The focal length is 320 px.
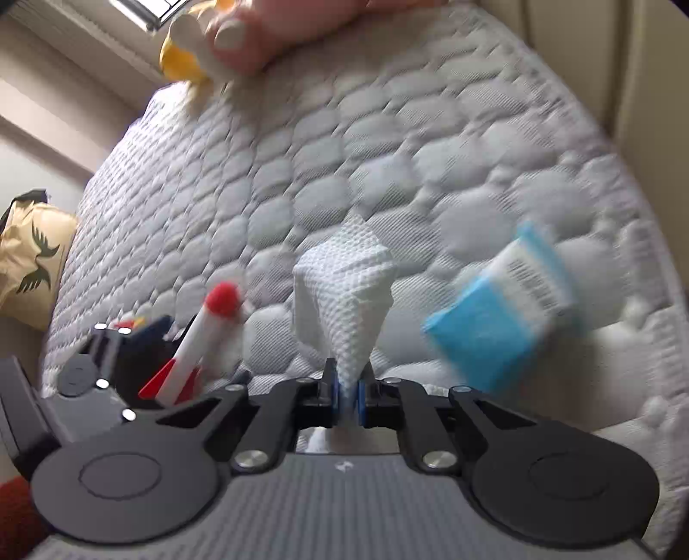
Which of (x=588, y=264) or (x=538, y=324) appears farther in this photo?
(x=588, y=264)

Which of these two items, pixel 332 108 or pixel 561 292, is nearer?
pixel 561 292

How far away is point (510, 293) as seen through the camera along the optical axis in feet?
0.569

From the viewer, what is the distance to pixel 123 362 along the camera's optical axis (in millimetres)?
206

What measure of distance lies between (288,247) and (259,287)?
0.054 metres

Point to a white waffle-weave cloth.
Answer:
(345, 297)

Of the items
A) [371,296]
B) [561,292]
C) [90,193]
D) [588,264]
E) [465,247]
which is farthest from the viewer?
[90,193]

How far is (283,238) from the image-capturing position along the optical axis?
0.341 meters

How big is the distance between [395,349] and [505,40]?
1.380ft

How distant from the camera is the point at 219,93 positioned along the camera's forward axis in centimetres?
62.7

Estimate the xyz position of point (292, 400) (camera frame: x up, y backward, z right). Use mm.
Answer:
(-30, -84, -15)

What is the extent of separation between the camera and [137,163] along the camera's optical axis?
2.589 ft

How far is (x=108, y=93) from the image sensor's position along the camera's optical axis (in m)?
1.456

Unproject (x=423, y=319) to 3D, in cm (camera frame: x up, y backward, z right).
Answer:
(-2.2, -24.0, 5.9)

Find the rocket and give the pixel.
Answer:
[203, 345]

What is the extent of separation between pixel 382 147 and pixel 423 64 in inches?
6.08

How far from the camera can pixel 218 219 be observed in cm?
41.8

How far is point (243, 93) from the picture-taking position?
54.6 cm

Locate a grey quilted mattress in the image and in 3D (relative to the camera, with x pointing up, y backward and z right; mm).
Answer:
(388,151), at (145, -309, 44)

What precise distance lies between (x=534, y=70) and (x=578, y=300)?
0.910 feet

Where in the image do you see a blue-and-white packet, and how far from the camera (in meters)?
[504,310], 0.172 meters
